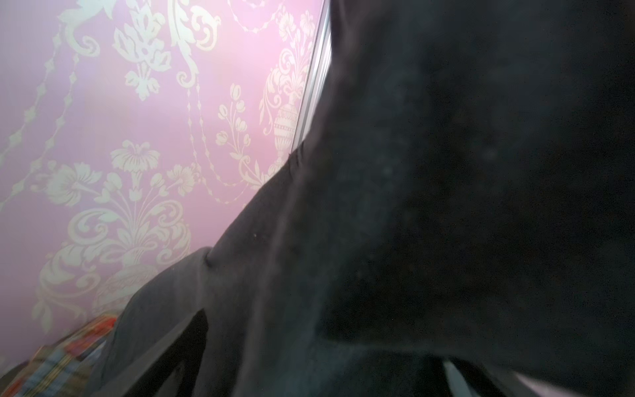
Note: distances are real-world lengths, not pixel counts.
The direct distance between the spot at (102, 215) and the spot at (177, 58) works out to 8.2 inches.
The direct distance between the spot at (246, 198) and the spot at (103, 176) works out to 9.1 inches.
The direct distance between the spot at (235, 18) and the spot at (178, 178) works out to 9.5 inches.
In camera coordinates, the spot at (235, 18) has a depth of 13.2 inches.
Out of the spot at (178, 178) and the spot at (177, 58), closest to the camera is the spot at (177, 58).
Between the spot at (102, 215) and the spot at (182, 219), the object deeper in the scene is the spot at (182, 219).
